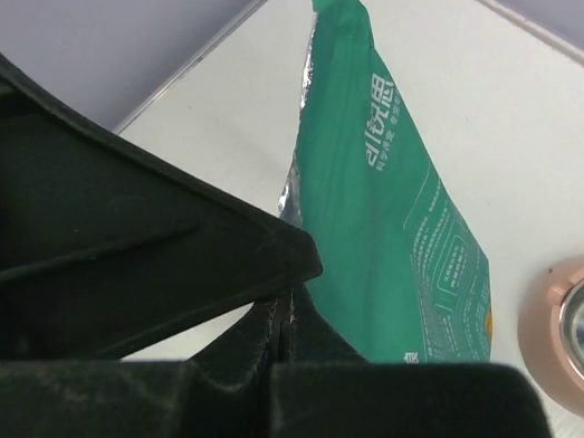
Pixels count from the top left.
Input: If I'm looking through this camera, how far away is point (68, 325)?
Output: around 10.0 cm
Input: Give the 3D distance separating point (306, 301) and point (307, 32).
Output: around 55.8 cm
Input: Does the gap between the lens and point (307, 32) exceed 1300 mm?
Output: no
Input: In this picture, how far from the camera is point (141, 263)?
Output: around 10.6 cm
